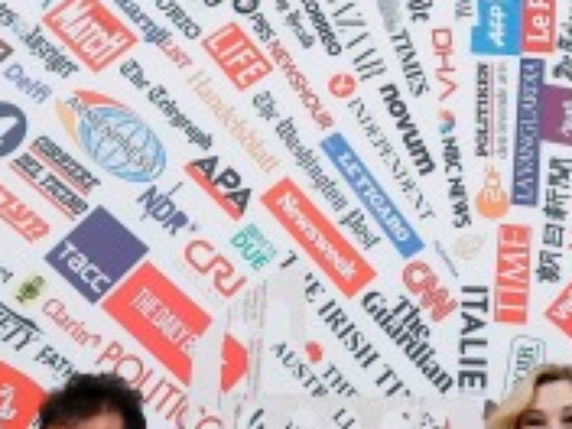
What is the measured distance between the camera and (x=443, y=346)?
255cm

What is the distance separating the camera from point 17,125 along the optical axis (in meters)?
2.85

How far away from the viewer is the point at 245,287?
8.69 ft

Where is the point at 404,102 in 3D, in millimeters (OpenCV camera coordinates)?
(286, -264, 2806)

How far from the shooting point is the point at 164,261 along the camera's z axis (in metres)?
2.69

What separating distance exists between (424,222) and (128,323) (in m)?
0.69

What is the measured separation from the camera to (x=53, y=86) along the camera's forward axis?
2884 millimetres

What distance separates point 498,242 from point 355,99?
49 centimetres

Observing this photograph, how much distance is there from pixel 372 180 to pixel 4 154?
83 cm

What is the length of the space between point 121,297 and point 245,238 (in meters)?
0.30

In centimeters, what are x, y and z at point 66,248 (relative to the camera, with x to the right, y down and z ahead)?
(-47, 8, 271)

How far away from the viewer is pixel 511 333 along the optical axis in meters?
2.54

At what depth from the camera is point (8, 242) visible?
2723 millimetres

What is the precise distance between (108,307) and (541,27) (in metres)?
1.22

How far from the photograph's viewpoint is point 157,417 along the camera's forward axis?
253 cm

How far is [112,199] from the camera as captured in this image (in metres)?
2.76

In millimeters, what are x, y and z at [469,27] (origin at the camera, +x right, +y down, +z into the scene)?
(453, -455, 2884)

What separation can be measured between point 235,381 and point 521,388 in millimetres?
708
